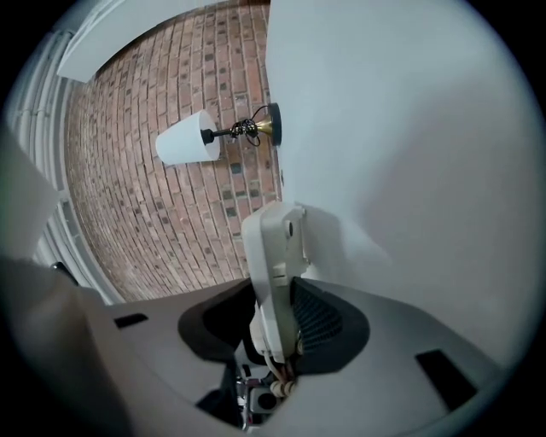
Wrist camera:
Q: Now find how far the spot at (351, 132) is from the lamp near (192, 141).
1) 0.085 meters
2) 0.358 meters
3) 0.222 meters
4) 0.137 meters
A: 2)
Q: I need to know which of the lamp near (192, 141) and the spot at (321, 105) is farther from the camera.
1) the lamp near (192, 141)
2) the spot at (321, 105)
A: 1)
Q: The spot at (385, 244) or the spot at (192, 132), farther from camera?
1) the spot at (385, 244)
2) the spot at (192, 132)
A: 2)
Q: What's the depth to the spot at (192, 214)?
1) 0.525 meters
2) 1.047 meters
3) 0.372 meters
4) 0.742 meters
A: 1)
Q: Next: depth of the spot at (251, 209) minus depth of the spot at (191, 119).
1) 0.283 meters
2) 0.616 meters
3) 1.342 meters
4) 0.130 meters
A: 1)
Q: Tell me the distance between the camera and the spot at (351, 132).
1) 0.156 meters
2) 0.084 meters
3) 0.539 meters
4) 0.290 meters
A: 2)
